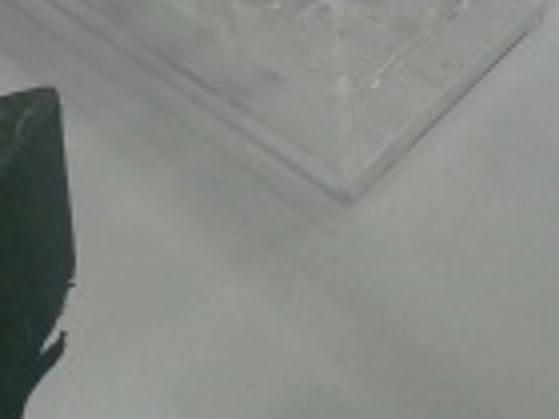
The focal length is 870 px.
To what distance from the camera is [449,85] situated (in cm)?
21.1

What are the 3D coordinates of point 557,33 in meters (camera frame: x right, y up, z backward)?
(0.072, 0.046, -0.222)

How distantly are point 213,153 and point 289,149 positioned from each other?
18 mm

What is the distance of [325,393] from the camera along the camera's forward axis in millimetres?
173

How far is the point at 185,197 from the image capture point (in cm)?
20.2

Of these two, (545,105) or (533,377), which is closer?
(533,377)

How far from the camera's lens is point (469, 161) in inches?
7.93

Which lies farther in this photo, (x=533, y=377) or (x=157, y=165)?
(x=157, y=165)

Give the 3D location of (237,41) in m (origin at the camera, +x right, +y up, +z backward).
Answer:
(-0.010, 0.040, -0.205)

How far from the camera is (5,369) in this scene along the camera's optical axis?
0.09 metres

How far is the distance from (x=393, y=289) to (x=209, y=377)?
0.138ft

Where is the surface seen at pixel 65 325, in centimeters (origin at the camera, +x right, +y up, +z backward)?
(-4.5, -2.4, -18.6)

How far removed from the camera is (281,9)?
7.44 inches

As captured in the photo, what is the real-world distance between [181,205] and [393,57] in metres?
0.06

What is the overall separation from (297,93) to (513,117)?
0.05 m

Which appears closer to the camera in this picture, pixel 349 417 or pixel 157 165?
pixel 349 417

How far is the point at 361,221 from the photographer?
0.638ft

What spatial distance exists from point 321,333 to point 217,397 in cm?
2.5

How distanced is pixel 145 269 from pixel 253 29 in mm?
60

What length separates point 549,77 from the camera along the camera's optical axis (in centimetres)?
21.4

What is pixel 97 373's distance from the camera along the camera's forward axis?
17.9 centimetres
